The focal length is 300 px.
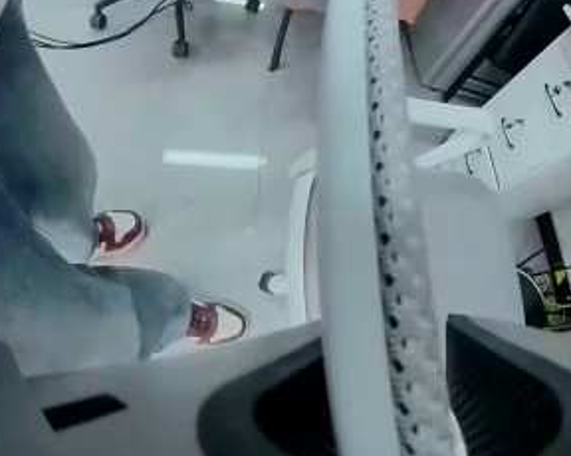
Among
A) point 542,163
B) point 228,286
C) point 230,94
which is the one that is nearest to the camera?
point 542,163

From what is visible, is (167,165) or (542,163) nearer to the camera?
(542,163)

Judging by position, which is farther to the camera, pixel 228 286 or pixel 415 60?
pixel 415 60

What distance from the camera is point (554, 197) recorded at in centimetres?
77.7

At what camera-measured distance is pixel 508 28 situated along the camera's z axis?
0.65 m

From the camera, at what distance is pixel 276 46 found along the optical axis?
1.01 m

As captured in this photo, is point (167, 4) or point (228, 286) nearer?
point (228, 286)

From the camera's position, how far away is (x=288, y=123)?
1.03 m

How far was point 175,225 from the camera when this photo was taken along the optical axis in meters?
0.90

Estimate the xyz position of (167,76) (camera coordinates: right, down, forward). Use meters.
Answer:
(-0.440, -0.492, 1.017)

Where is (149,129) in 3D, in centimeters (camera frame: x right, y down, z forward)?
(-44.1, -28.4, 96.3)

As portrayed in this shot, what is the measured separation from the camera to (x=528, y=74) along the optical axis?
57.3cm

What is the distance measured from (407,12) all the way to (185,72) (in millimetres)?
815

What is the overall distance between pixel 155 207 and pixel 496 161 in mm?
1023

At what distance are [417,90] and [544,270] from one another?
98.5cm

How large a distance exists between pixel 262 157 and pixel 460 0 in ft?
3.02

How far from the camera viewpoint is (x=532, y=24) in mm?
598

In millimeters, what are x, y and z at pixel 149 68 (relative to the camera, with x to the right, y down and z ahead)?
(-512, -518, 1014)

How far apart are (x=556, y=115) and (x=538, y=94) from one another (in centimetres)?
9.8

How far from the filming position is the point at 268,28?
112.7cm

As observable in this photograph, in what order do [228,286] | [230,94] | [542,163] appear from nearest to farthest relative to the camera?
[542,163] → [228,286] → [230,94]

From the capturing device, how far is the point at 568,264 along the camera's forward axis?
84.8 cm

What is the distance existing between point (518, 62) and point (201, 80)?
115.7cm
